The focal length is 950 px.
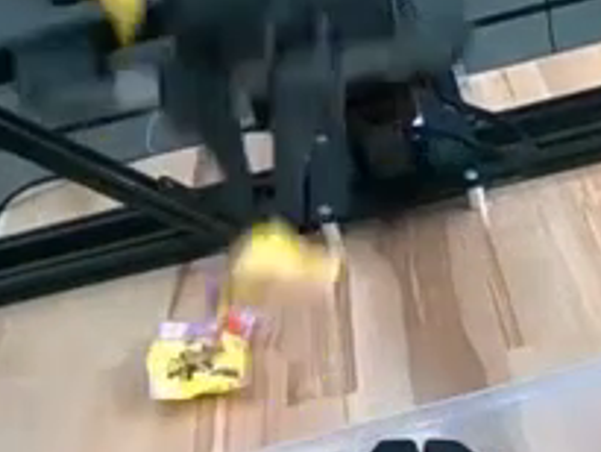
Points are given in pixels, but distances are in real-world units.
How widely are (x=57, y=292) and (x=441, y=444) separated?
2.185 feet

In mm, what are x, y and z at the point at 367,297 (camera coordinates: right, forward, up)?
(45, 623, -48)

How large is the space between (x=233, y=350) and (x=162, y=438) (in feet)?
0.23

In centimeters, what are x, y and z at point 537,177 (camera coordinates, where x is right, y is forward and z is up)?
(17.1, 68.2, 3.4)

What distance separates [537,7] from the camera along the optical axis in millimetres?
2903

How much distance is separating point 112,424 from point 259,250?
241 millimetres

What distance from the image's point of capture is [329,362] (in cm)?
58.0

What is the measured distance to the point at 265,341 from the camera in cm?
61.5

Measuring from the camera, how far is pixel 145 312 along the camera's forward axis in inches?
26.77

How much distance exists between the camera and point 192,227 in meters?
0.71

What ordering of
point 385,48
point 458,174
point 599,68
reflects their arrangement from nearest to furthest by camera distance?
1. point 385,48
2. point 458,174
3. point 599,68

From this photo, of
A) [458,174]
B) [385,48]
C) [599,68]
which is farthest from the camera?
[599,68]

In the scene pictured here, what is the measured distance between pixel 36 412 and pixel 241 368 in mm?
146

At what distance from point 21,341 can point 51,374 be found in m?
0.06

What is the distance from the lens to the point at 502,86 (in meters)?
0.81

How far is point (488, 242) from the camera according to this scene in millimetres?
635

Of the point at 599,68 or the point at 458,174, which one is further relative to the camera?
the point at 599,68

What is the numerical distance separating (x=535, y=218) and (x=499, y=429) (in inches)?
13.64

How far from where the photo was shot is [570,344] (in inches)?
20.99

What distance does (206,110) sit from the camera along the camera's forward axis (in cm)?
37.9

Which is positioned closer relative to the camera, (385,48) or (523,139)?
(385,48)

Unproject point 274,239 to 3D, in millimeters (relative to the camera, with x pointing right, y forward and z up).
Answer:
(-11, 398, -6)
